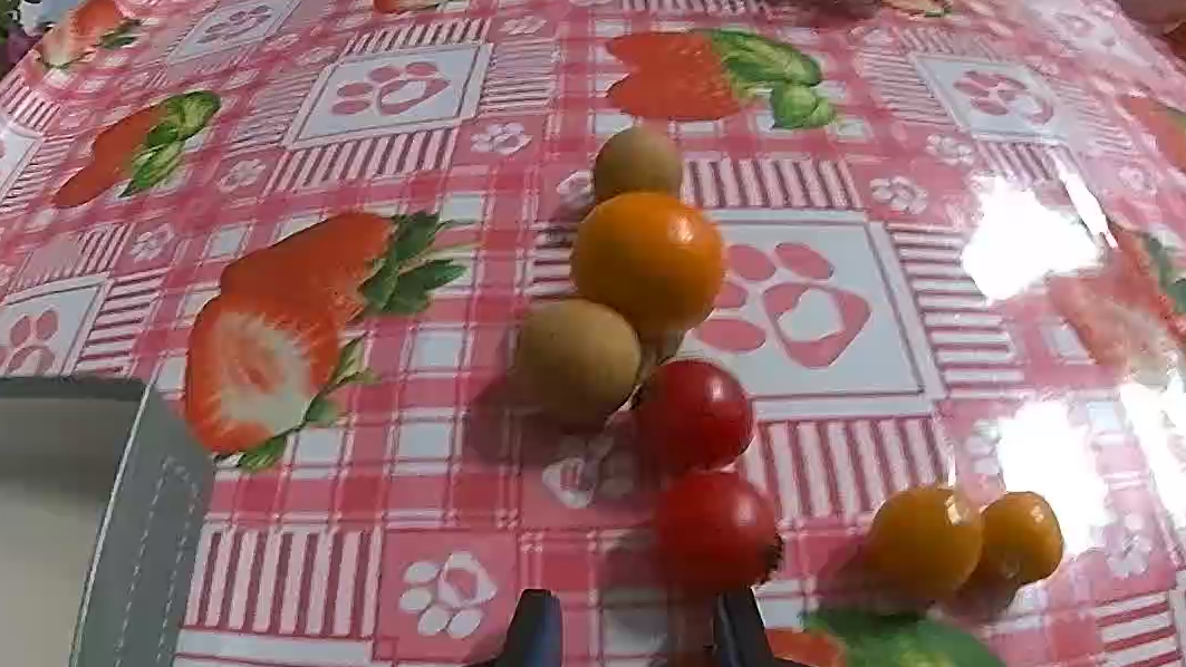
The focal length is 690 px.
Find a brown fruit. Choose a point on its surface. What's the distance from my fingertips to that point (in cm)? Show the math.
Where the fingertips would meet: at (636, 611), depth ≈ 13.1 cm
Brown fruit: at (577, 359), depth ≈ 13.9 cm
Forward = object depth - fingertip depth = 13.9 - 13.1 = 0.8 cm
Right of the fingertips ≈ -1.2 cm
Down from the fingertips ≈ -4.9 cm
Distance = √(forward² + right² + down²) = √(0.8² + (-1.2)² + (-4.9)²) = 5.1 cm
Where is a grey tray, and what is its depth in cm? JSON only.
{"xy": [117, 516], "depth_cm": 10.5}
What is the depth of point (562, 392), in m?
0.141
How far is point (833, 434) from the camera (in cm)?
15.5
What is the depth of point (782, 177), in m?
0.203
